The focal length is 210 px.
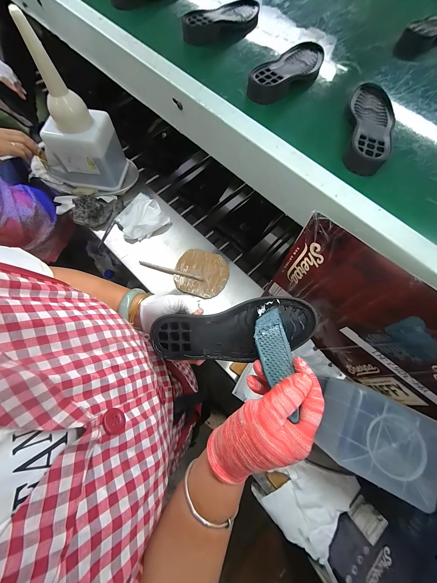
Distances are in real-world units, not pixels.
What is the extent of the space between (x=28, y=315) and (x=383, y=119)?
59.9 cm

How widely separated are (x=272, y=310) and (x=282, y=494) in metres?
0.443

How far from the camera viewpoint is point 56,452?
171mm

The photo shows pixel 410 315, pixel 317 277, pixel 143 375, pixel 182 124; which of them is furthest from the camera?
pixel 182 124

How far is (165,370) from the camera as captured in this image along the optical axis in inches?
13.20

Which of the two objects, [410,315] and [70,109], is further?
[70,109]

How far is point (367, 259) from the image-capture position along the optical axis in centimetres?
29.9

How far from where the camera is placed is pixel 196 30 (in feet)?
1.411

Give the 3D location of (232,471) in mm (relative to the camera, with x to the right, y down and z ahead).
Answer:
(13, 167, 192)

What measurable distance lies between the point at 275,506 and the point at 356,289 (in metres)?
0.466

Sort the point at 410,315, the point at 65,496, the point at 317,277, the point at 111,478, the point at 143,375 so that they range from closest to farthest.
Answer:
the point at 65,496 < the point at 111,478 < the point at 143,375 < the point at 410,315 < the point at 317,277

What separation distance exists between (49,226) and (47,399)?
1.108m

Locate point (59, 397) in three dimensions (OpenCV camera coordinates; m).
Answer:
(-0.139, 0.093, 0.182)

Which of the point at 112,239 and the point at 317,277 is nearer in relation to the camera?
the point at 317,277

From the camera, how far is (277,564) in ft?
2.303

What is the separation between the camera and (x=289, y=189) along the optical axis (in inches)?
13.56

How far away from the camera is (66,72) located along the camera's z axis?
0.643 meters

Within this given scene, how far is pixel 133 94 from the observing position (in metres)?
0.468

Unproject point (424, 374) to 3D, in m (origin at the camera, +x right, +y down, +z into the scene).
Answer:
(0.344, 0.139, 0.346)

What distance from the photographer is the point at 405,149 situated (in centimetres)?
35.4

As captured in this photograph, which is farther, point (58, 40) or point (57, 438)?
point (58, 40)

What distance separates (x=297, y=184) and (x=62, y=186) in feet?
2.452

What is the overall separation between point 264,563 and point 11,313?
112.3 cm
